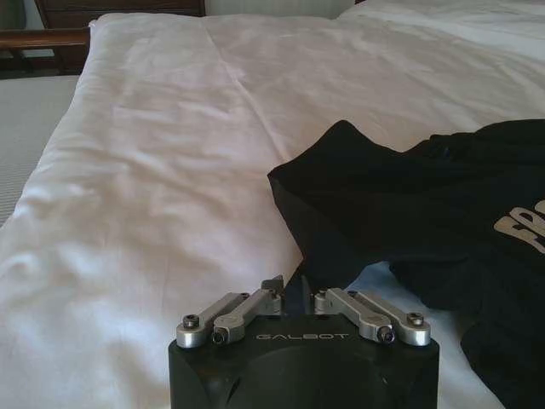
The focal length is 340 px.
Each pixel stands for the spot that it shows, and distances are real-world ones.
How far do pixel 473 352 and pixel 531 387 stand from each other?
31 millimetres

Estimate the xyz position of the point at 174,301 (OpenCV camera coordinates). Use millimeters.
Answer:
(-71, 66, 241)

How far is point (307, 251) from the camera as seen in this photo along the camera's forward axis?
266 mm

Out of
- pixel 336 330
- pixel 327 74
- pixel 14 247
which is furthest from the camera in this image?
pixel 327 74

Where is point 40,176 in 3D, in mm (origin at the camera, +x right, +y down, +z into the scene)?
(-271, -38, 387)

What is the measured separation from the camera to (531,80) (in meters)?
0.709

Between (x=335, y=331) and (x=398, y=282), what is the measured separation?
0.496 feet

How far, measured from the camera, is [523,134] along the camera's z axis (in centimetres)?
46.4

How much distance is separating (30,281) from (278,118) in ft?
1.144

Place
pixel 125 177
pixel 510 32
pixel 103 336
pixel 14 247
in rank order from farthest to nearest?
pixel 510 32
pixel 125 177
pixel 14 247
pixel 103 336

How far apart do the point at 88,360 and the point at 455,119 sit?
0.586 metres

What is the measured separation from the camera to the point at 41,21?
2595 mm

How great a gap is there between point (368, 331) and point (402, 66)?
0.772 m

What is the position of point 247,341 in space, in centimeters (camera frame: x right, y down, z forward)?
(-1.0, 4.9, 12.4)

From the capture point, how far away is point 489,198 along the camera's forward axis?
1.101 feet

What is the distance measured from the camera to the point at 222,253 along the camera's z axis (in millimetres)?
278

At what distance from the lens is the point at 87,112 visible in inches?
20.46

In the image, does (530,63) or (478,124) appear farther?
(530,63)

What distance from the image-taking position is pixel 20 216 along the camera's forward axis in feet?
1.084

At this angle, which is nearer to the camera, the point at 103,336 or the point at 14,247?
the point at 103,336

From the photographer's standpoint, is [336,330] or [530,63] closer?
[336,330]

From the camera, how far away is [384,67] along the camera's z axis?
0.743 meters

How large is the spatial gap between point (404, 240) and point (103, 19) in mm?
1419
